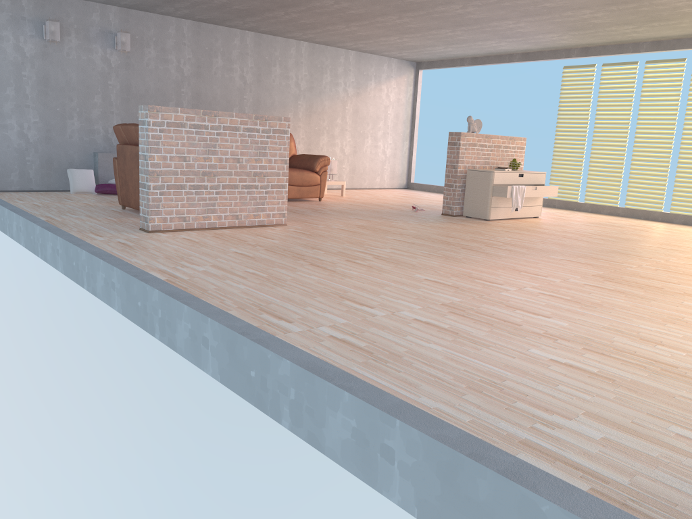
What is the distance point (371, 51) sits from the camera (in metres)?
10.7

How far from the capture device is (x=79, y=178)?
7848 millimetres

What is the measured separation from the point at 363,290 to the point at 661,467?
2.03m

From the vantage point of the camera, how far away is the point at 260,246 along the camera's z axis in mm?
4763

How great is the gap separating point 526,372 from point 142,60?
770 centimetres

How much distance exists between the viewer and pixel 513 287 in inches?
150

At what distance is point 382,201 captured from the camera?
9.25m

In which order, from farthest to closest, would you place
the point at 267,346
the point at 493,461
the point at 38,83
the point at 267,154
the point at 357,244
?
the point at 38,83 > the point at 267,154 > the point at 357,244 > the point at 267,346 > the point at 493,461

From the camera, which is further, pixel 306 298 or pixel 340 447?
pixel 306 298

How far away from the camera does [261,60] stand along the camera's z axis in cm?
955

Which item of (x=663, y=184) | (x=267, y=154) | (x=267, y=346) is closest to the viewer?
(x=267, y=346)

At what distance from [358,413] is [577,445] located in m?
0.67

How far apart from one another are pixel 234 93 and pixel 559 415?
8.37m

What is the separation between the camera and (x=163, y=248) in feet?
14.6

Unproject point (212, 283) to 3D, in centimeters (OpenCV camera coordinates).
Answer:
(-77, 14, 348)

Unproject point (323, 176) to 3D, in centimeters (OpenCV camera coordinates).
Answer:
(-32, -118, 858)

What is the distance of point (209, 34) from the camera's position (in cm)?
893

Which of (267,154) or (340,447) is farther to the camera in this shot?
(267,154)

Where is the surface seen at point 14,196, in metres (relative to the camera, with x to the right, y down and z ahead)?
(-3.94, -0.74, 7.11)

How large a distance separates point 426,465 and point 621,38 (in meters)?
8.48

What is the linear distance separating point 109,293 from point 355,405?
204 centimetres

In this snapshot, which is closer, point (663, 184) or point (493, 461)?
point (493, 461)

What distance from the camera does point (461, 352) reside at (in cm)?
253
